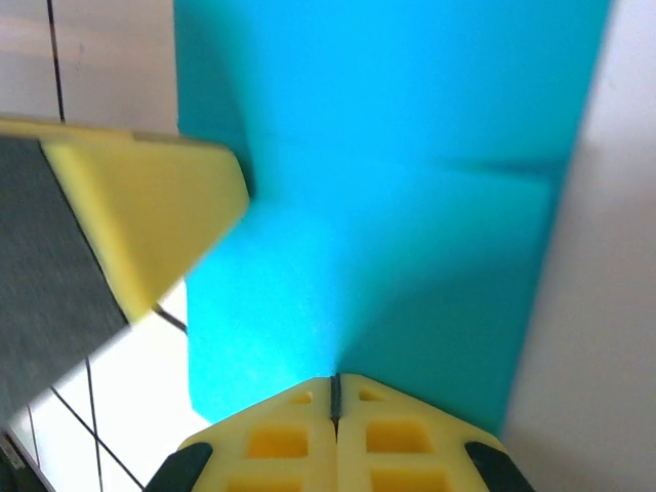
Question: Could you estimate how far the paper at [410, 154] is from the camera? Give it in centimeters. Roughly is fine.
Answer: 7 centimeters

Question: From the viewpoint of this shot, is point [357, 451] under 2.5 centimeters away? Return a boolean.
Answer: False

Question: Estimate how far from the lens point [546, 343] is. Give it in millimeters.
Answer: 66 millimeters

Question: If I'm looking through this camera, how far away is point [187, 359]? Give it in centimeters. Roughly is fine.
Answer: 14 centimeters

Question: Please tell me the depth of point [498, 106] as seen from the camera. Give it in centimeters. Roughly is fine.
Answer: 6 centimeters

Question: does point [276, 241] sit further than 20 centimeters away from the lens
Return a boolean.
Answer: False

